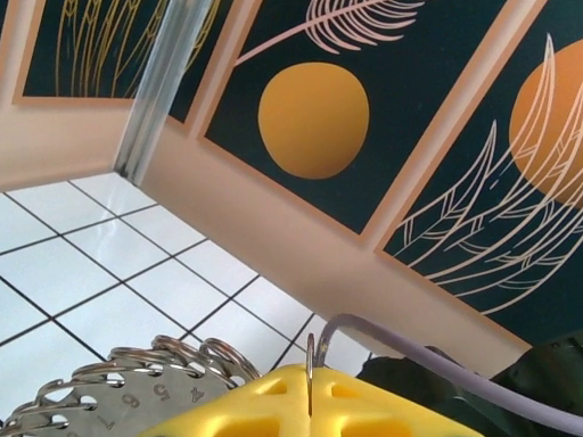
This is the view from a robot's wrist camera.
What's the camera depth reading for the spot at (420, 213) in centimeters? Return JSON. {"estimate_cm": 67.1}
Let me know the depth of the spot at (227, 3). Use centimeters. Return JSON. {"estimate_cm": 69.8}
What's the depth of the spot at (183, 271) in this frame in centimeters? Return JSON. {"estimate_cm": 60.5}
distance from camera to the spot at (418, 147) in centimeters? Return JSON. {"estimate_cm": 65.0}
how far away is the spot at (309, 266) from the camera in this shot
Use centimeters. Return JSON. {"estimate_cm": 75.2}
